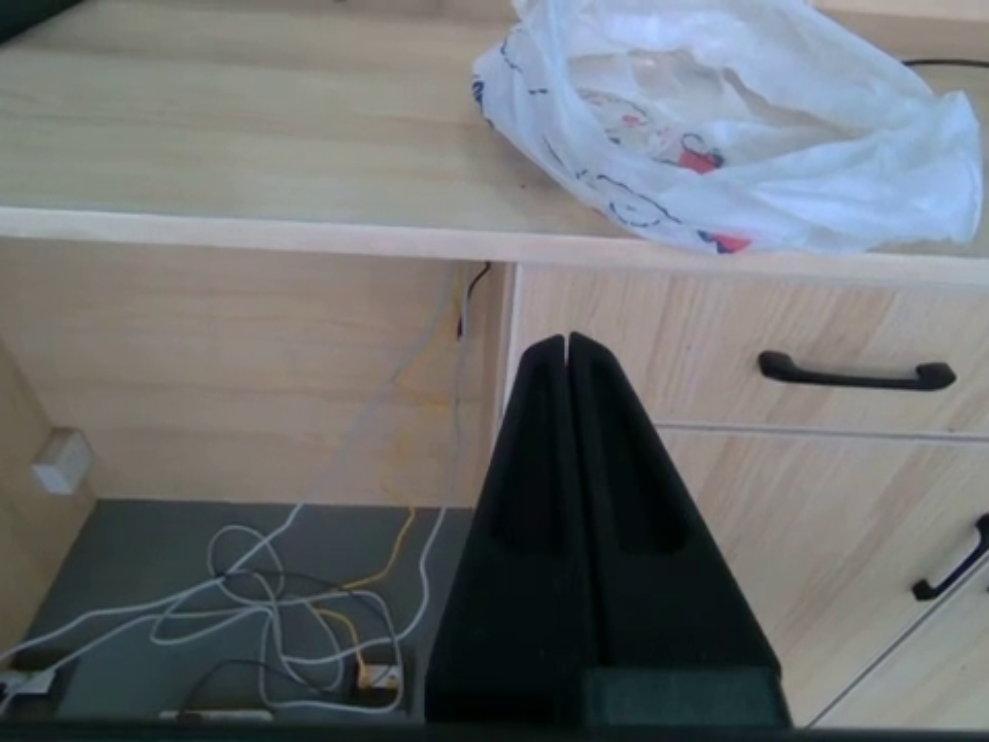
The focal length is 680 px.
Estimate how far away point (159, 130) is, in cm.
41.9
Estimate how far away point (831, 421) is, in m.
0.466
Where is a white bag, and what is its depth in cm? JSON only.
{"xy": [713, 114], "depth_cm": 48.4}
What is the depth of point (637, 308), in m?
0.394
